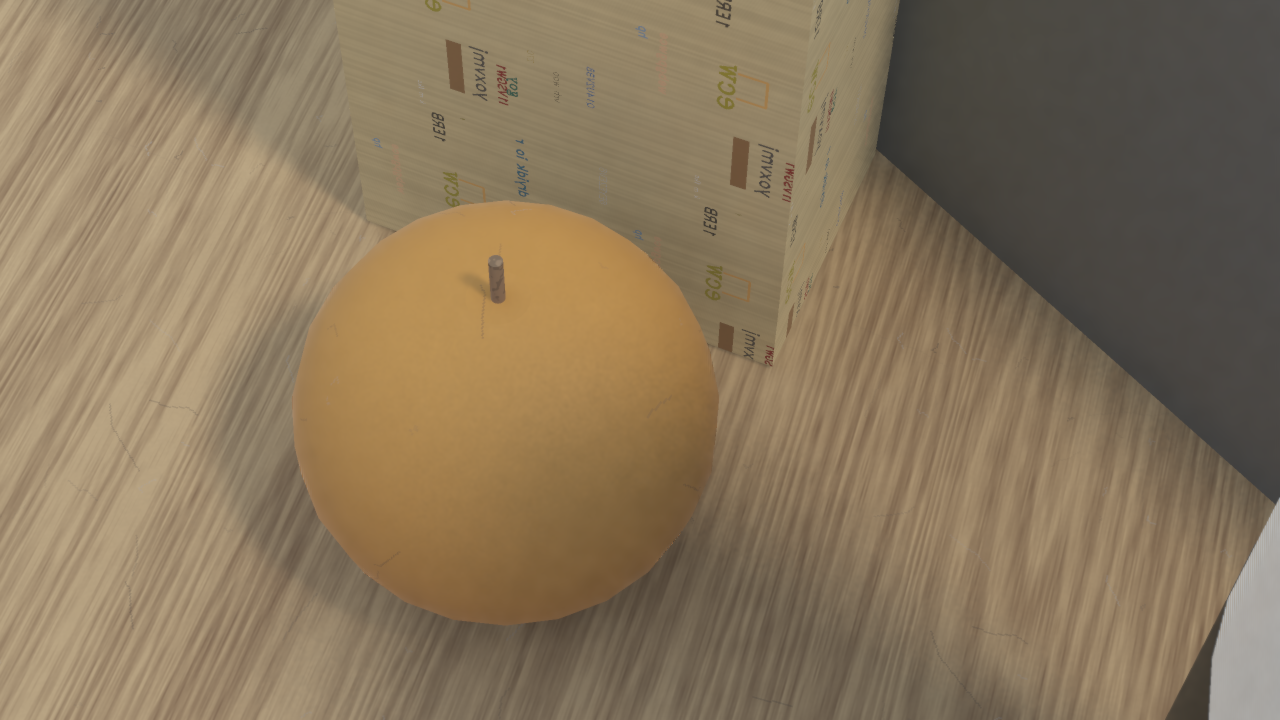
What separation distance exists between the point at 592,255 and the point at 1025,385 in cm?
11.1

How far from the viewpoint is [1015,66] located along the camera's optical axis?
16.02 inches

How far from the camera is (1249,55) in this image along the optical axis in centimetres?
35.2

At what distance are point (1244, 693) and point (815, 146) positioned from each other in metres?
0.199

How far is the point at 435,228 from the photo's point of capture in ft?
1.210

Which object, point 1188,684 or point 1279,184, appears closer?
point 1188,684

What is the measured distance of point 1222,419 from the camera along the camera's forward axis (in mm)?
414

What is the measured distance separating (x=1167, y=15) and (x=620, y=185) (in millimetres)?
106

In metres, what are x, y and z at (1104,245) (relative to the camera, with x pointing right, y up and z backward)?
(0.091, 0.022, -0.415)

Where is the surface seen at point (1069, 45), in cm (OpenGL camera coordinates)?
(7.9, 5.8, -39.0)

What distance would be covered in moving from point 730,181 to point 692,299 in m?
0.041

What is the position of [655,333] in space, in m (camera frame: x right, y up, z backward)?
(0.003, 0.005, -0.361)

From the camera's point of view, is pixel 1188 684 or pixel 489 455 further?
pixel 489 455

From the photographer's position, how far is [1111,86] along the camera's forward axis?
386mm

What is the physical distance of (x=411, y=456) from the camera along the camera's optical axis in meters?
0.348

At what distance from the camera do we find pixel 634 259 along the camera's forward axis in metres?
0.371

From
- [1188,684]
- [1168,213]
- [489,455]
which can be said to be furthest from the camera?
[1168,213]

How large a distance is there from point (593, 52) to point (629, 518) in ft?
0.275

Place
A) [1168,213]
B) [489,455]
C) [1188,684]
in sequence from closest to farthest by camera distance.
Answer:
[1188,684]
[489,455]
[1168,213]

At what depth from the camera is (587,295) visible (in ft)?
1.171

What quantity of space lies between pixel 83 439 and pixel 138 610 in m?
0.041

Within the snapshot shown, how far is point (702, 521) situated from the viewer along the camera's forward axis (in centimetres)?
41.1

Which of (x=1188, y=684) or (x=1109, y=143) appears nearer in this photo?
(x=1188, y=684)
